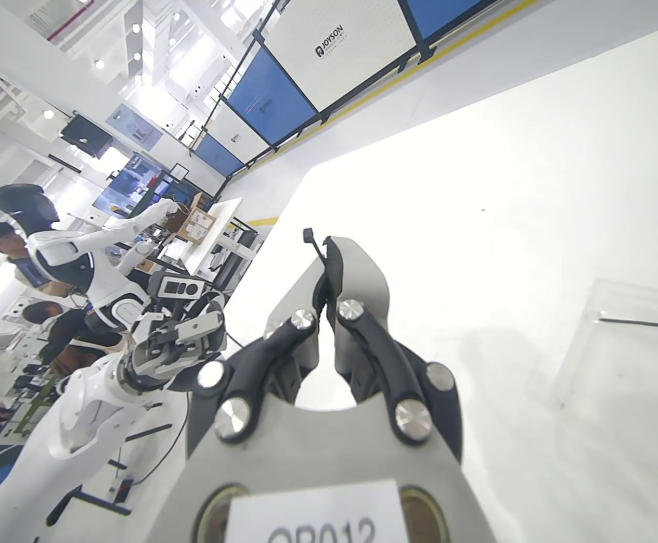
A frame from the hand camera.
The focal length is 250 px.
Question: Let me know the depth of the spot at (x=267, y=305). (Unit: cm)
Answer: 50.3

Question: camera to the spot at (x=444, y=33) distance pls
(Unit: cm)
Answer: 167.1

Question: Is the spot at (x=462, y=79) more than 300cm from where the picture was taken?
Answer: no

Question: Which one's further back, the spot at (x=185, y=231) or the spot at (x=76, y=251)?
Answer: spot at (x=185, y=231)

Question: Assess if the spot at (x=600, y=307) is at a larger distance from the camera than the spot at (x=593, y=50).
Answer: no

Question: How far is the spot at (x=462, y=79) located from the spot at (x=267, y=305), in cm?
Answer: 182.3

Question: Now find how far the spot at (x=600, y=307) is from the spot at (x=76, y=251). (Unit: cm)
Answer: 180.2

